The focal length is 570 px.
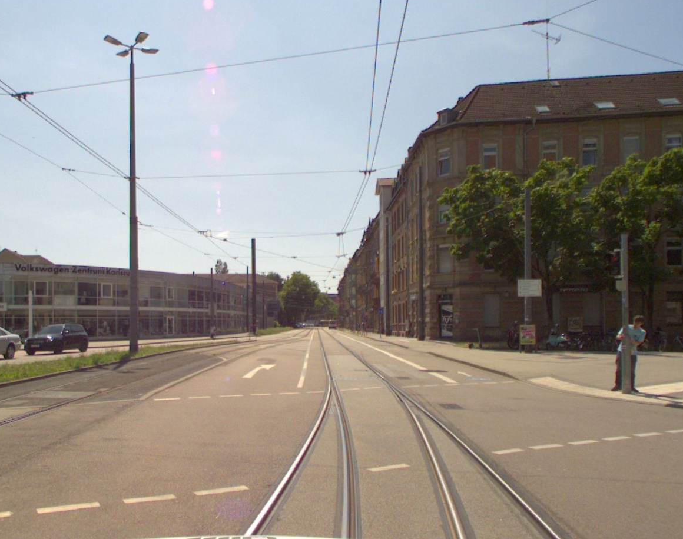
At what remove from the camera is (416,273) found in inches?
2032

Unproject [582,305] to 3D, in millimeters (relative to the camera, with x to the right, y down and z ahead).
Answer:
(15860, 2607, 43607)

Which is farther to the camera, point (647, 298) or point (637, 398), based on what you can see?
point (647, 298)

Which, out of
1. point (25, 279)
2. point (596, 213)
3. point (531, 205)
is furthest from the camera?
point (25, 279)

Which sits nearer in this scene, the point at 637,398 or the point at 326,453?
the point at 326,453

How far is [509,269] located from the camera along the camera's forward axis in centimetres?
3685

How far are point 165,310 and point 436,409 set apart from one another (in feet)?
176

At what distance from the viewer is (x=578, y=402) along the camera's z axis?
42.1 feet

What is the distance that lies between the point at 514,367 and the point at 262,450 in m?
15.7

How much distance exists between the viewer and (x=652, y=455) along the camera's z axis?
744cm

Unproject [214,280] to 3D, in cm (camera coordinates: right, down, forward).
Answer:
(-1652, 138, 7123)

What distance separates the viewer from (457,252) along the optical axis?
36.3 meters

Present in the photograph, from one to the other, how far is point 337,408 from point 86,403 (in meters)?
4.75

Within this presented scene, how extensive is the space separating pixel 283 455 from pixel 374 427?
2.34m

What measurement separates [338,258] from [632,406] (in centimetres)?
2401

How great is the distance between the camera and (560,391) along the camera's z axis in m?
15.0

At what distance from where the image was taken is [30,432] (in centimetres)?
690

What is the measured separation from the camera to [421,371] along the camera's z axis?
20069 millimetres

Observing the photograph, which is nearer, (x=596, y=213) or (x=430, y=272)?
(x=596, y=213)

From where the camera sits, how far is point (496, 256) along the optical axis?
3657cm

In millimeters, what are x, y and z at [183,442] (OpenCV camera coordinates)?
(-2034, 2187, 6930)

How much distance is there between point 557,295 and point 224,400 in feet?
121

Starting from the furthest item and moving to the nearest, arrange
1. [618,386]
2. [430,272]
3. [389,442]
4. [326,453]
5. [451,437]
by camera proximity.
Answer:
[430,272] > [618,386] > [451,437] > [389,442] > [326,453]
